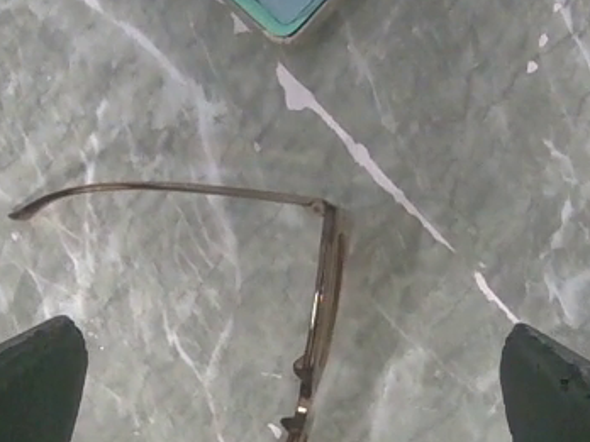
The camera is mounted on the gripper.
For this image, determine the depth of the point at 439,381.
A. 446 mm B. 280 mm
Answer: B.
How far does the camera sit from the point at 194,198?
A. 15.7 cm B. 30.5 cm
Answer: B.
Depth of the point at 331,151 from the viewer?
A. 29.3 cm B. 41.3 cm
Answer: A.
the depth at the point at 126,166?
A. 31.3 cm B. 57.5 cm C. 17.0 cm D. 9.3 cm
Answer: A.
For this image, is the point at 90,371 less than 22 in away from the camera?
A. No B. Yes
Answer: B.
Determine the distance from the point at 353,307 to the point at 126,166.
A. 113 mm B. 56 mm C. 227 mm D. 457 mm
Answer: A.
